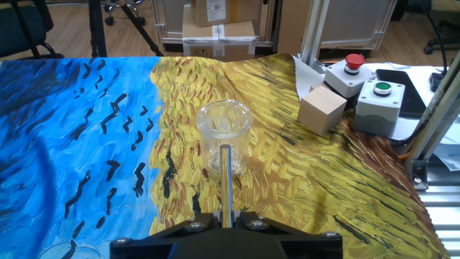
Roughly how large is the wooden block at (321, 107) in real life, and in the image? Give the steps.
Actual size ≈ 7.9 cm
Edge pixels: (309, 128), (332, 91)
Size in the image = √((332 - 309)² + (128 - 91)²) = 44 px
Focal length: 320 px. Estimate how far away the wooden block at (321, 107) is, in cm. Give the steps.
Distance from the camera = focal length × actual size / size in the image = 320 × 7.9 / 44 = 57.5 cm
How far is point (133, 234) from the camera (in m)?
0.469
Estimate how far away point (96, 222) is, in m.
0.482
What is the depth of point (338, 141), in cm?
60.3
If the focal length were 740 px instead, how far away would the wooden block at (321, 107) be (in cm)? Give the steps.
Distance from the camera = focal length × actual size / size in the image = 740 × 7.9 / 44 = 132.9 cm
